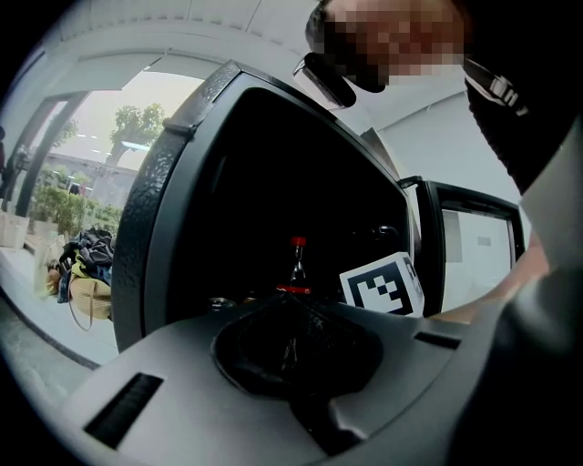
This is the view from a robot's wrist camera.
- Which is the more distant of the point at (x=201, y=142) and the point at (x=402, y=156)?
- That's the point at (x=402, y=156).
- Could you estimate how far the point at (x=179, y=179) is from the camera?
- Somewhere near 6.9 centimetres.
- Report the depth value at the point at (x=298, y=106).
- The point at (x=298, y=106) sits about 10.4 centimetres away.
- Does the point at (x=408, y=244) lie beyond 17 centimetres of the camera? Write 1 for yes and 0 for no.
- 1
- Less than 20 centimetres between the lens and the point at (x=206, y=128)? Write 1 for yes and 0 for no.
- 1
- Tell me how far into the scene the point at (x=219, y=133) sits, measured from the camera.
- About 8.1 centimetres.
